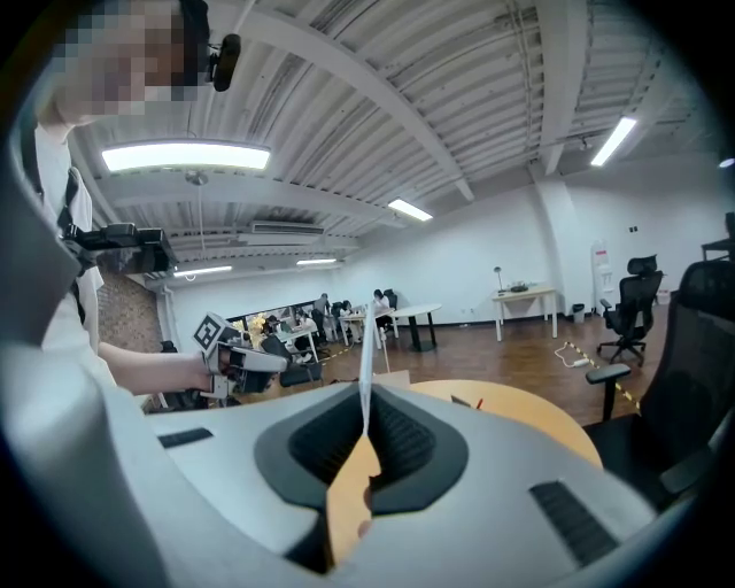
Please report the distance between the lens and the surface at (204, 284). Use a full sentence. The photo places the surface at (204, 284) at a depth of 3.84 metres.
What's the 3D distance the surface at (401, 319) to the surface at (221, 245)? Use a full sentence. The actual distance between the surface at (401, 319) and the surface at (221, 245) is close to 4.71 metres.
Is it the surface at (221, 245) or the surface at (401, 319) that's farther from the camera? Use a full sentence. Of the surface at (221, 245) and the surface at (401, 319), the camera is farther from the surface at (401, 319).
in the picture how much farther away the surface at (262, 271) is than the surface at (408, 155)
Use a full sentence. Seen from the camera, the surface at (262, 271) lies further off than the surface at (408, 155) by about 2.51 metres.
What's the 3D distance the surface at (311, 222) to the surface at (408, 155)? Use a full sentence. Measured point to point, the surface at (311, 222) and the surface at (408, 155) are 2.40 metres apart.
